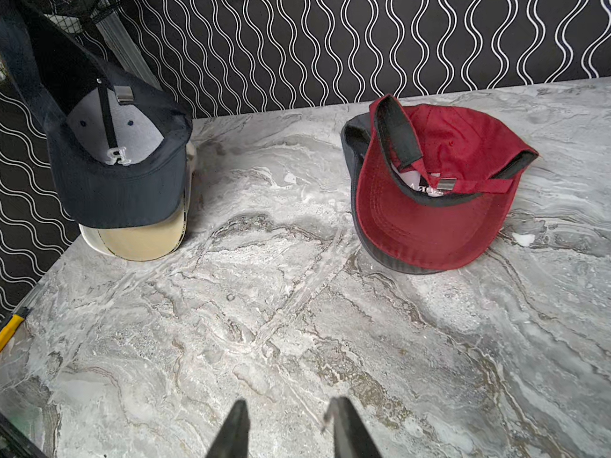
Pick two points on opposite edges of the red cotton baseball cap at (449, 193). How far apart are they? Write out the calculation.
Physical size ≈ 18.8 cm
Endpoints: (350, 169), (509, 208)
Size in the image = √((509 - 350)² + (208 - 169)²) = 164 px
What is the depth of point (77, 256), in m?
0.652
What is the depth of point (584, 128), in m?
0.436
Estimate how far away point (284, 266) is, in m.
0.456
